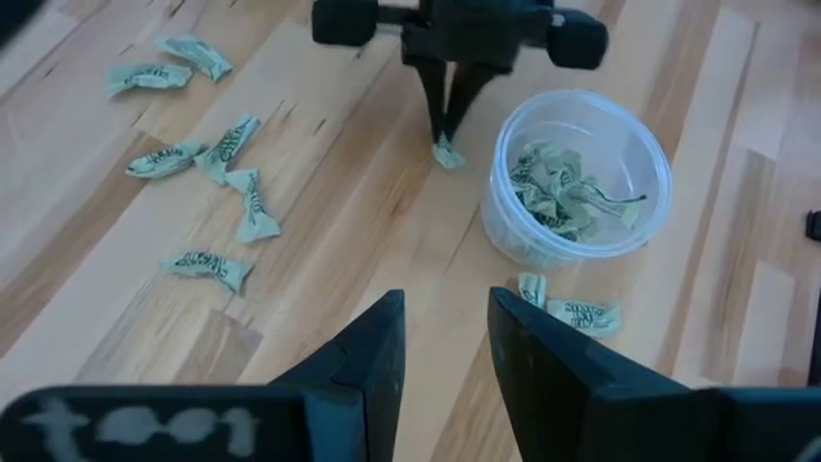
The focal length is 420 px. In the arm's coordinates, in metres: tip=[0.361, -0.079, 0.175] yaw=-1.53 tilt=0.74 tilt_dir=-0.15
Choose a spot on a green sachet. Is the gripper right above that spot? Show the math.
Green sachet: at (258, 226)
Going straight down, the gripper lands at: (385, 362)
Offset right in the image ≈ -0.090 m
Offset up in the image ≈ 0.088 m
Image right, in the arm's axes = (cos(yaw), sin(yaw)) = (cos(-1.53), sin(-1.53)) = (0.041, -0.999)
Image up, in the arm's axes = (-sin(yaw), cos(yaw)) = (0.999, 0.041)
Move = offset right · image right + offset up · image up = -0.090 · (0.041, -0.999) + 0.088 · (0.999, 0.041) = (0.084, 0.094) m
Target = tip + move = (0.361, -0.079) + (0.084, 0.094) = (0.445, 0.015) m
Length of the move = √(0.084² + 0.094²) = 0.126 m
Lined up (within 0.02 m)? 0.126 ≥ 0.02, so no
